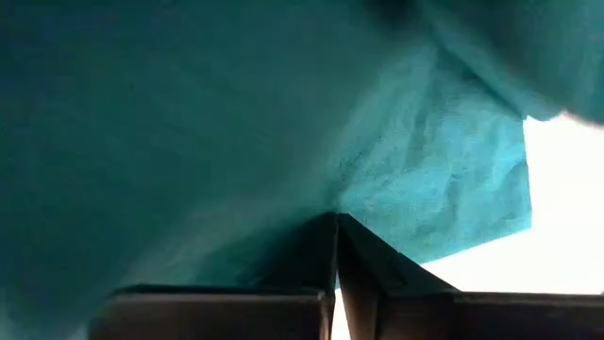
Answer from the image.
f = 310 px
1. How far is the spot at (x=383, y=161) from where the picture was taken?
118 mm
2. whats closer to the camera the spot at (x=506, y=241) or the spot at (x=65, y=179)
the spot at (x=65, y=179)
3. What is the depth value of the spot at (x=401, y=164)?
122 mm
